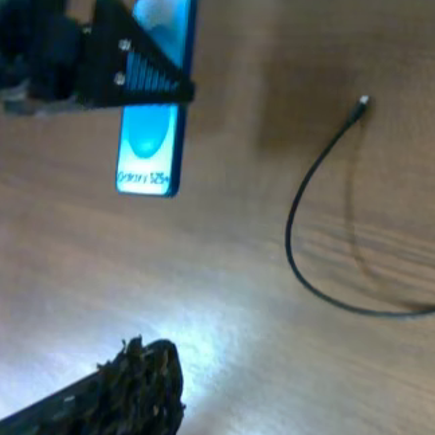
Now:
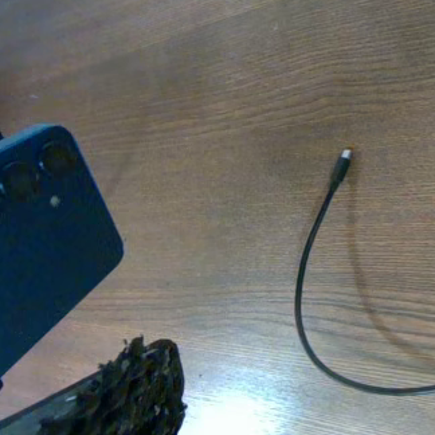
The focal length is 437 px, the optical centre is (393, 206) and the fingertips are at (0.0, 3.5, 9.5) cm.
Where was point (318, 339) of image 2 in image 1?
[299, 258]
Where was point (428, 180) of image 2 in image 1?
[431, 139]
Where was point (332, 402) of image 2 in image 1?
[297, 315]
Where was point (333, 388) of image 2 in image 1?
[301, 304]
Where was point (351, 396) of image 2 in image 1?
[316, 313]
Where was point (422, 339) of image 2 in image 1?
[392, 273]
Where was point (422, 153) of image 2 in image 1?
[431, 114]
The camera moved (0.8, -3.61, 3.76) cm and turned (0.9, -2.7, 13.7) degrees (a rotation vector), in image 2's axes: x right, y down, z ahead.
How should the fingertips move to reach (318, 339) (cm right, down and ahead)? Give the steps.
In image 1: (299, 258)
Lens distortion: small
Without the rotation = (299, 258) rotated by (-0.9, 2.7, -13.7) degrees = (336, 283)
Parallax in y = 283 − 339 = -56 px
Pixels from centre = 283 − 206 = 77 px
Depth = (focal length × move down − pixels from centre × move ahead) / parallax = (437 × (-3.61) − 77 × 3.76) / (-56) = (-1577.57 − 289.52) / (-56) = -1867.09 / (-56) = 33.3 cm
Right of the camera = (x − centre x) × depth / focal length = (318 − 393) × 33.3 / 437 = -5.7 cm
Down from the camera = (y − centre y) × depth / focal length = (339 − 206) × 33.3 / 437 = 10.1 cm
Offset = (right, down, depth) − fingertips = (-5.7, 10.1, 33.3) − (0.0, 3.5, 9.5) = (-5.7, 6.6, 23.8) cm
If I closed now, would that point be between the fingertips? no
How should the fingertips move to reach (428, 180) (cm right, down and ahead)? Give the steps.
In image 1: (431, 139)
Lens distortion: small
Without the rotation = (431, 139) rotated by (-0.9, 2.7, -13.7) degrees = (435, 136)
Parallax in y = 136 − 180 = -44 px
Pixels from centre = 136 − 206 = -70 px
Depth = (focal length × move down − pixels from centre × move ahead) / parallax = (437 × (-3.61) − (-70) × 3.76) / (-44) = (-1577.57 − (-263.2)) / (-44) = -1314.37 / (-44) = 29.9 cm
Right of the camera = (x − centre x) × depth / focal length = (428 − 393) × 29.9 / 437 = 2.4 cm
Down from the camera = (y − centre y) × depth / focal length = (180 − 206) × 29.9 / 437 = -1.8 cm
Offset = (right, down, depth) − fingertips = (2.4, -1.8, 29.9) − (0.0, 3.5, 9.5) = (2.4, -5.3, 20.4) cm
If I closed now, would that point be between the fingertips? no
